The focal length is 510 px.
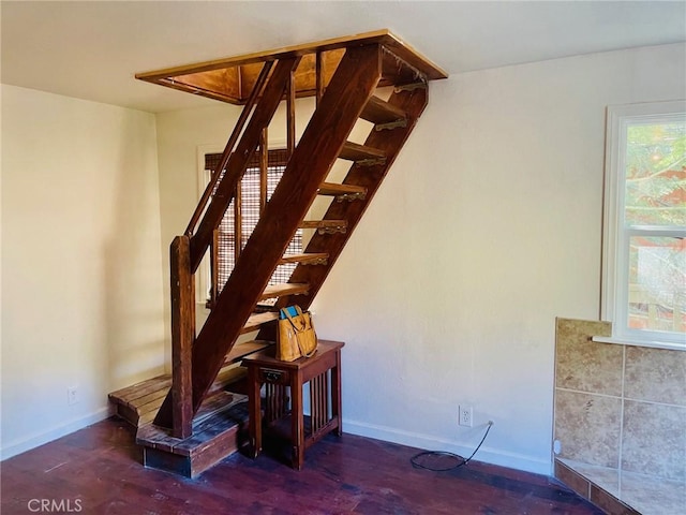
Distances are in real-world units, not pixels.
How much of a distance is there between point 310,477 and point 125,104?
116 inches

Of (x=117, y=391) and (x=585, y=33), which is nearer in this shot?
(x=585, y=33)

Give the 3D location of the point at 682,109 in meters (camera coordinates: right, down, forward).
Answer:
(1.66, -0.72, 2.52)

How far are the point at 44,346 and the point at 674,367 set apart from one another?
3750 millimetres

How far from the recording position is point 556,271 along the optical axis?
9.36 ft

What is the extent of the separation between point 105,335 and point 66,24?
235 centimetres

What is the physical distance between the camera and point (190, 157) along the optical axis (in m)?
4.10

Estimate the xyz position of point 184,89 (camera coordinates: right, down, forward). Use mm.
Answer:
(-974, -1033, 3164)

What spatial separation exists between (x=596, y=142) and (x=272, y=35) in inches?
69.0

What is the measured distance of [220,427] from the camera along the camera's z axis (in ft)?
10.5

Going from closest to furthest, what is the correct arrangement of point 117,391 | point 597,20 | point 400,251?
point 597,20, point 400,251, point 117,391

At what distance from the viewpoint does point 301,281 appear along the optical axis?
3.52 metres

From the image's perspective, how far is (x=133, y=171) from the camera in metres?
4.03

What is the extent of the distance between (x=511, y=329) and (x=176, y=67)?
2419mm

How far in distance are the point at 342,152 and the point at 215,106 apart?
5.23ft

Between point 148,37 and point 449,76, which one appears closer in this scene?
point 148,37

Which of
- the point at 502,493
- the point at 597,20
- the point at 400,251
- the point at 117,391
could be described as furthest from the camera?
the point at 117,391

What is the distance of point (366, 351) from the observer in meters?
3.46

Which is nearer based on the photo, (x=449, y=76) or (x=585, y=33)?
(x=585, y=33)

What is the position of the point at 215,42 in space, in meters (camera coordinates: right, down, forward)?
(-0.61, -1.04, 2.49)

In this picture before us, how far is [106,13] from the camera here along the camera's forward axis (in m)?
2.12

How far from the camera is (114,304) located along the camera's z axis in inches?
154

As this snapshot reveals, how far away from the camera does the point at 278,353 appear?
3.08m
